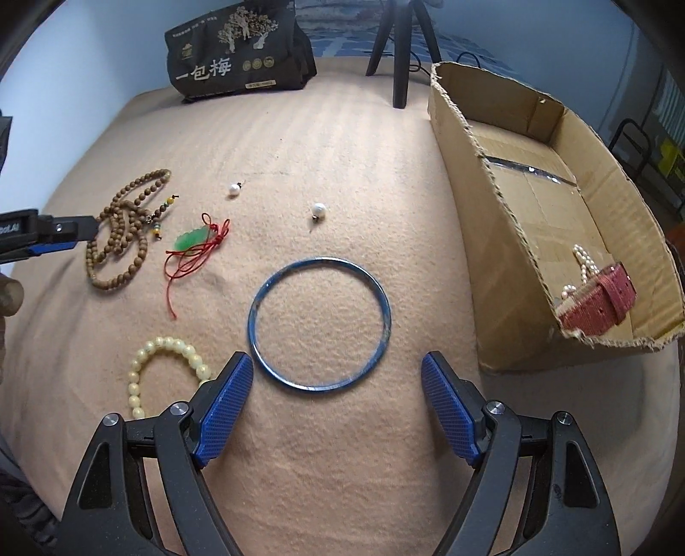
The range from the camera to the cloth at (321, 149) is 19.5 cm.
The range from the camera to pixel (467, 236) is 13.2 cm.
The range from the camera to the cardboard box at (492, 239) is 9.4 cm.
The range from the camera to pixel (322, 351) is 12.1 cm.
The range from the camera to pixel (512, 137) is 20.0 cm.
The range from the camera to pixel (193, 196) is 17.9 cm.
